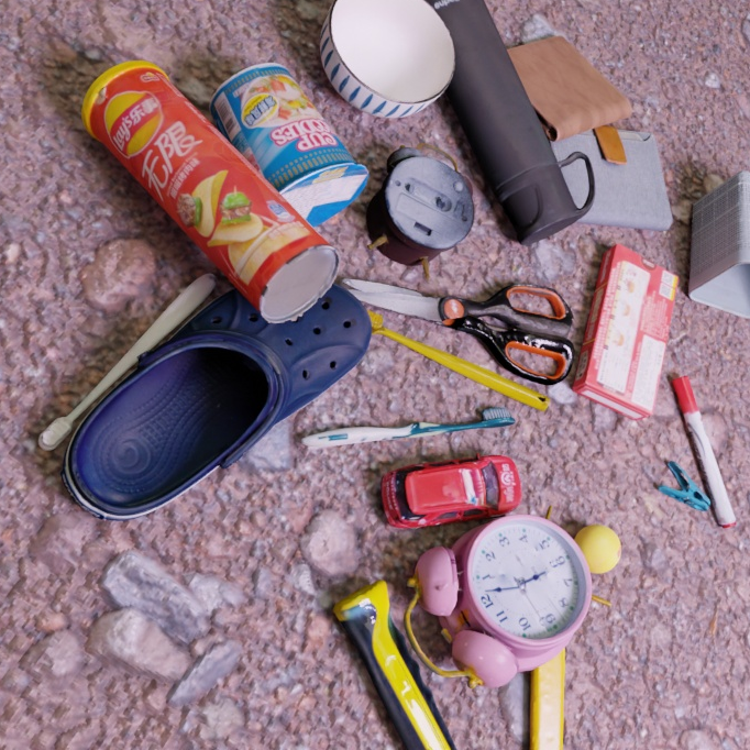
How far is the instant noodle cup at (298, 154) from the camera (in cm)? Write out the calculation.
Opposite edges: (234, 73), (343, 209)
Real size across the view: about 13.6 cm
Size in pixels = sqrt((343 - 234)^2 + (209 - 73)^2) = 174 px
Focal length: about 1010 px
Distance = focal length * real size / size in pixels = 1010 * 13.6 / 174 = 78.9 cm
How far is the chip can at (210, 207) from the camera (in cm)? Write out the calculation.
Opposite edges: (101, 75), (317, 303)
Real size across the view: about 22.4 cm
Size in pixels = sqrt((317 - 101)^2 + (303 - 75)^2) = 314 px
Distance = focal length * real size / size in pixels = 1010 * 22.4 / 314 = 72.1 cm
